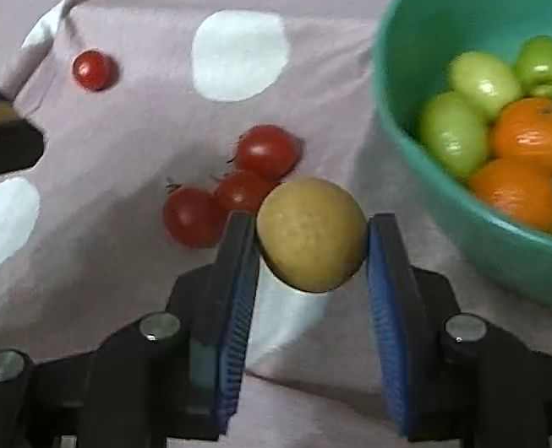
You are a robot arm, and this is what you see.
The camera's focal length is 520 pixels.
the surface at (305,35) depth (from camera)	11.8 inches.
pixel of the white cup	White cup not visible.
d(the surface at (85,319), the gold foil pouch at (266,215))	No gold foil pouch in this image.
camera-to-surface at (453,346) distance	3.1 inches.
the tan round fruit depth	4.4 inches.
